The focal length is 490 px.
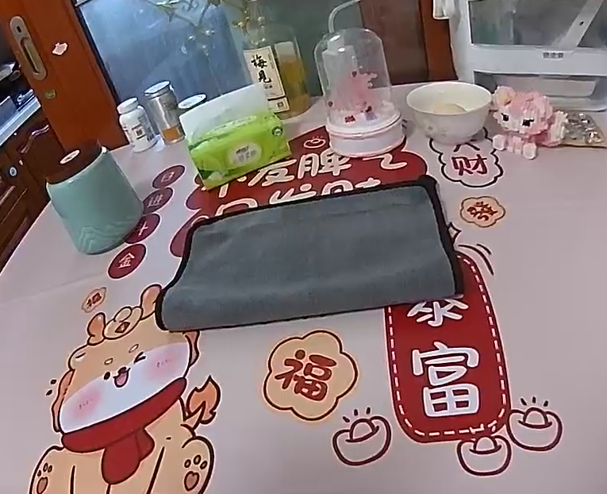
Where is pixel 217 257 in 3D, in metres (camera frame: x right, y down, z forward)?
(-0.096, 0.010, 0.539)

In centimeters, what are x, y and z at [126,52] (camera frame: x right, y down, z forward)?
(-35.1, -40.5, 87.5)

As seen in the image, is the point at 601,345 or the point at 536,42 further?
the point at 536,42

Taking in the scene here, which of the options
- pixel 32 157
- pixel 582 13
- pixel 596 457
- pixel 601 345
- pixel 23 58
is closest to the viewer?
pixel 596 457

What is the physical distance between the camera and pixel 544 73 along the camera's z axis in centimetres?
62.0

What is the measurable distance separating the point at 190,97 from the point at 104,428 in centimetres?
63.9

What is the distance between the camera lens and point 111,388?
450 millimetres

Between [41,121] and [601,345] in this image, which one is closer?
[601,345]

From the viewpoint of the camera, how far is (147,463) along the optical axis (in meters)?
0.372

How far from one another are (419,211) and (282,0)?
521 mm

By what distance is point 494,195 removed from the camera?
1.749ft

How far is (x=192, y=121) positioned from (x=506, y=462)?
0.590 metres

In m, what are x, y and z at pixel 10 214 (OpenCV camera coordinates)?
(-1.108, -0.200, 1.619)

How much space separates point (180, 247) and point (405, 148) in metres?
0.323

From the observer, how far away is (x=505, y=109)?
573mm

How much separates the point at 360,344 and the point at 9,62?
90.85 inches

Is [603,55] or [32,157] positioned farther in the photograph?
[32,157]

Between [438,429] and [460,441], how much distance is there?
20 mm

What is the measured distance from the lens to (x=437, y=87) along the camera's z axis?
664 millimetres

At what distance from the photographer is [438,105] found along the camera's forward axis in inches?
25.40

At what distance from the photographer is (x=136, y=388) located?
440 mm

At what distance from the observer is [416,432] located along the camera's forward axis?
0.333 m

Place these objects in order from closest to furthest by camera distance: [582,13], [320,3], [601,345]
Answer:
[601,345], [582,13], [320,3]
